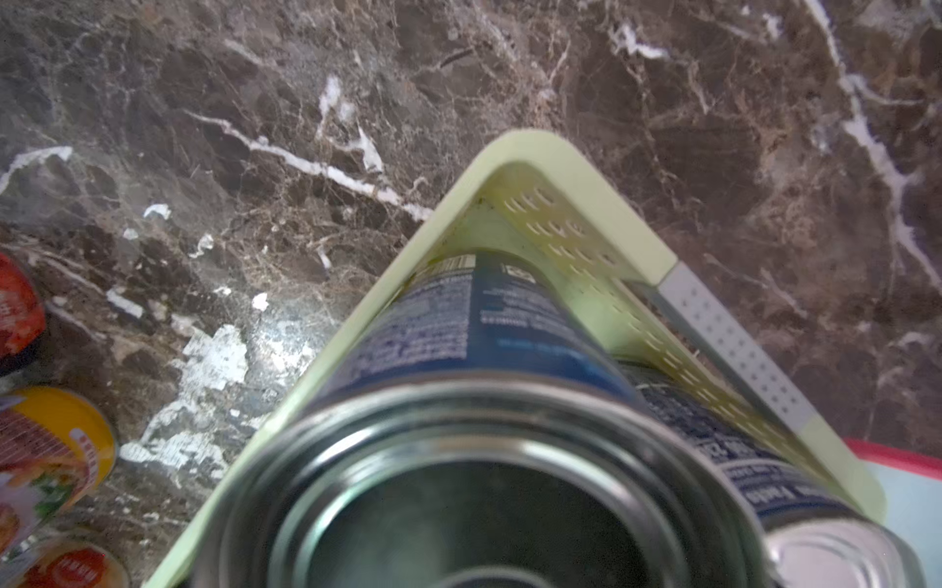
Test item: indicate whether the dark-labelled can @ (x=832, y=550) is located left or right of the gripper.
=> Right
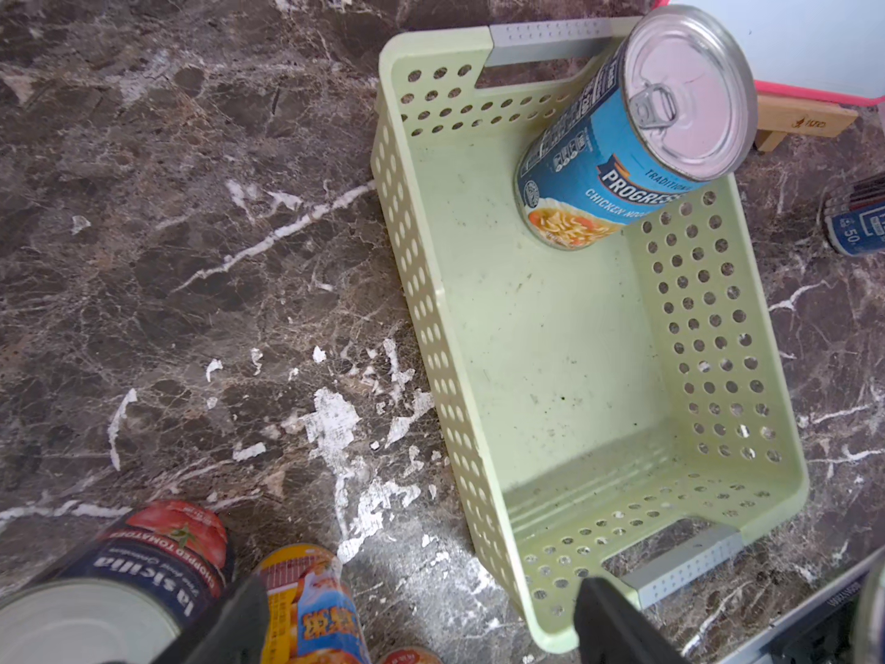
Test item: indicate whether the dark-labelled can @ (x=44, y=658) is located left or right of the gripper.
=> Left
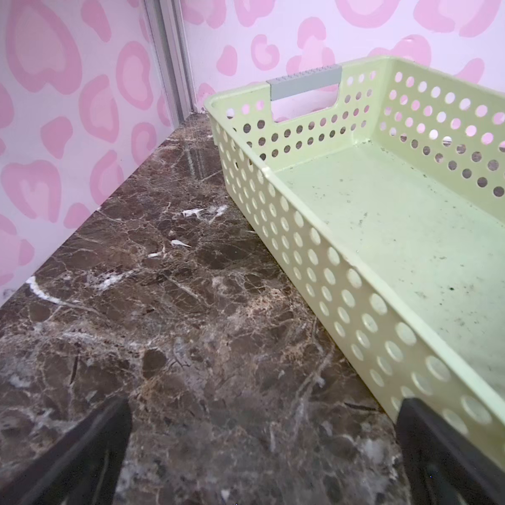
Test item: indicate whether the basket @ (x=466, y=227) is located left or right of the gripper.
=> Right
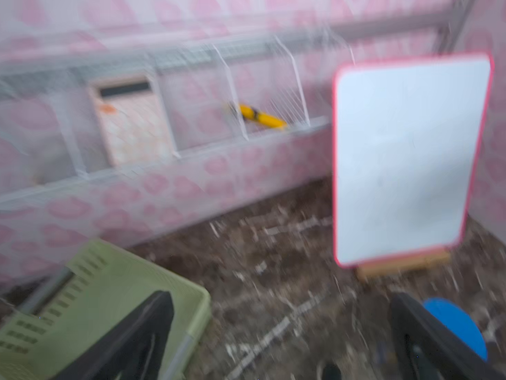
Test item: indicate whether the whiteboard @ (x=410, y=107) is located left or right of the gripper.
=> Right
